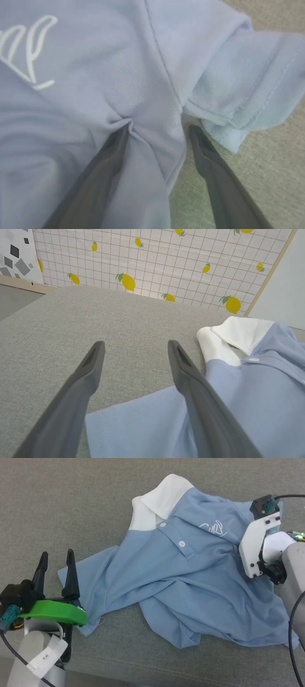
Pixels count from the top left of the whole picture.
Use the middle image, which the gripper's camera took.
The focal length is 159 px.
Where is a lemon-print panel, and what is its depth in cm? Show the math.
Location: (165, 255)
Edges: (44, 268), (270, 268)
Apparent size = 270 − 44 = 226 px
True size ≈ 122.4 cm
Depth = focal length × true size / apparent size = 159 × 122.4 / 226 = 86.1 cm
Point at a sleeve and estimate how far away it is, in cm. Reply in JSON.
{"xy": [133, 418], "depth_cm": 16.5}
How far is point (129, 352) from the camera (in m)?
0.236
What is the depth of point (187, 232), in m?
0.713
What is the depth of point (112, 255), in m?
0.842
